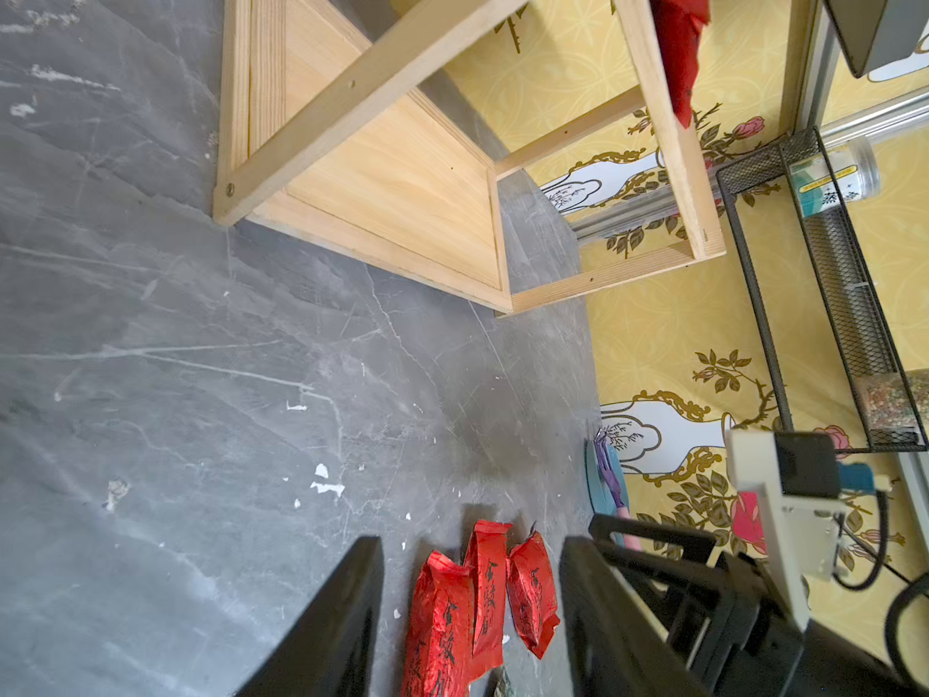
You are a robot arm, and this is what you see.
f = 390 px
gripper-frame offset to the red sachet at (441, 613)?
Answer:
left 0.016 m / down 0.181 m / forward 0.091 m
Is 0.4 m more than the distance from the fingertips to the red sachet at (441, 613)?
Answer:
yes
